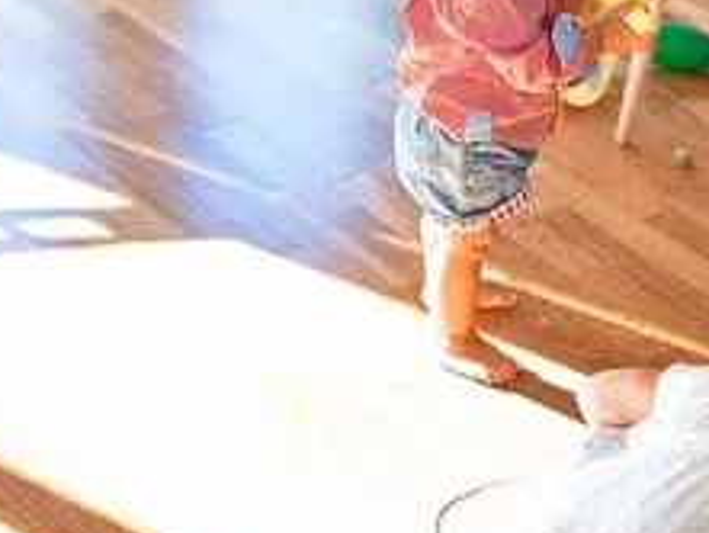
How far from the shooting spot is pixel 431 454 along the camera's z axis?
1995 millimetres

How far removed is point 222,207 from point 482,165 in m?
0.56

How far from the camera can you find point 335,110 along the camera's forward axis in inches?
105

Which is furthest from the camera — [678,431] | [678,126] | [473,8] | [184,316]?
[678,126]

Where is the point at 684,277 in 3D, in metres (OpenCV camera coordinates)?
(0.43, 0.01, 2.32)

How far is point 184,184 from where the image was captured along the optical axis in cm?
245

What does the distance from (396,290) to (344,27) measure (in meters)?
0.78

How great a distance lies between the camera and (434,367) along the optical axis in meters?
2.12

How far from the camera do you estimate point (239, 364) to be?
2110 millimetres

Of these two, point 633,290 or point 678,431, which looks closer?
point 678,431

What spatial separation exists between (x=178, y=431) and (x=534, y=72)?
0.57 m

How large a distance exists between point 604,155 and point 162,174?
0.64 meters

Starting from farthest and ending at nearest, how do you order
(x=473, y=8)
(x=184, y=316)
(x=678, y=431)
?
(x=184, y=316) → (x=473, y=8) → (x=678, y=431)

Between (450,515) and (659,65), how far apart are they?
3.73 feet

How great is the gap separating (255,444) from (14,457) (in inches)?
10.4

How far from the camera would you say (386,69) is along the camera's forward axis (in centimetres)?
278

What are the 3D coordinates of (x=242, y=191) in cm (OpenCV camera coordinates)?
(-16, -10, 244)

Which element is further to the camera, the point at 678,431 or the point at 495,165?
the point at 495,165

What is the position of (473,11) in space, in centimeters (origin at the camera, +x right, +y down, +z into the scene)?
(12, -26, 179)

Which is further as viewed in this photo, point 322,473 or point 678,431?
point 322,473

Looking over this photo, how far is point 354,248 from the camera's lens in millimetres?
2331

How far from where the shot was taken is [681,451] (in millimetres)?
1470

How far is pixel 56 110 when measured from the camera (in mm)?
2611
